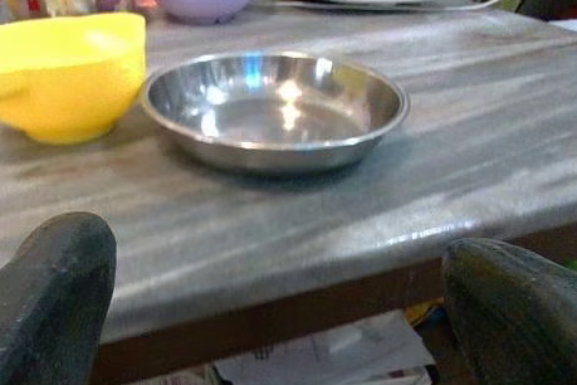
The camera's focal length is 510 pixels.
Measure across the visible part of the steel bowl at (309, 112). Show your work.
Real size: about 14.7 cm
Opposite edges: (146, 112), (406, 112)
Apparent size = 406 - 146 = 260 px
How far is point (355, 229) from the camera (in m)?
0.249
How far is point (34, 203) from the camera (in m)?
0.260
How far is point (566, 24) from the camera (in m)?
0.640
